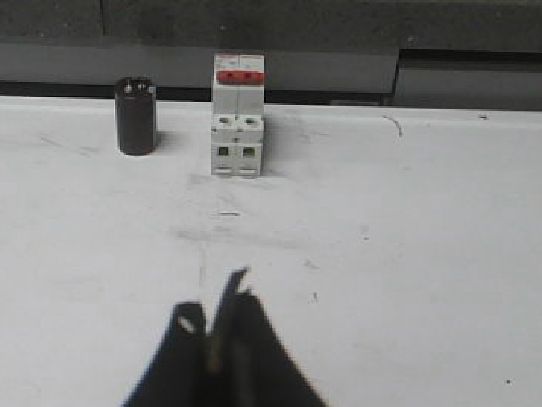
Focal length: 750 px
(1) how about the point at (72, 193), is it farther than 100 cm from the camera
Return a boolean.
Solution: false
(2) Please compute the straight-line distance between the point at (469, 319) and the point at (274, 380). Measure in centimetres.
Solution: 37.4 cm
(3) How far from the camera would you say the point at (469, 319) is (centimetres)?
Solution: 44.4 cm
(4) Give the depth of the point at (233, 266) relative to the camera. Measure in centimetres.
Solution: 46.3 cm
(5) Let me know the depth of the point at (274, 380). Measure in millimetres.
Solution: 89 mm
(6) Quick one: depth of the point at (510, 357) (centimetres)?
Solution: 42.5 cm
